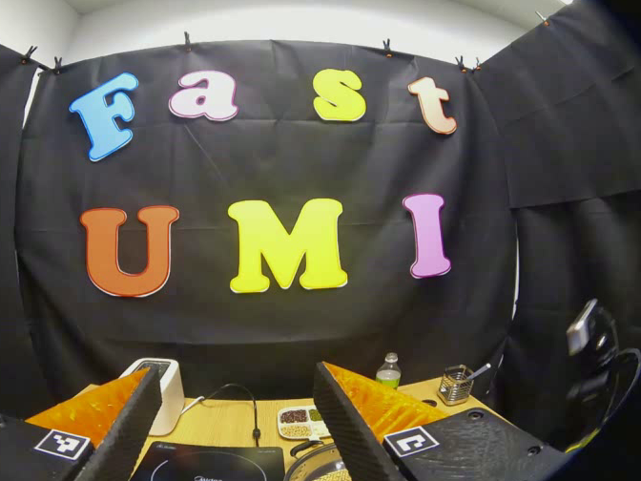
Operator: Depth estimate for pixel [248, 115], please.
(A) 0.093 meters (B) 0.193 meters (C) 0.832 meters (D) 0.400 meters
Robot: C
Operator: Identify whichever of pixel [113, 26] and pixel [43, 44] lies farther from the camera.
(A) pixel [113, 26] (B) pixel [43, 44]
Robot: A
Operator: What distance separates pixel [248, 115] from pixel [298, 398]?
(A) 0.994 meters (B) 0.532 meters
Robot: A
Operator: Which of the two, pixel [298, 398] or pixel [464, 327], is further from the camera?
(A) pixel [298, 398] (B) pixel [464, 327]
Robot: B
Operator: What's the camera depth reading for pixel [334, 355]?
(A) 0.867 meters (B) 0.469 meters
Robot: A
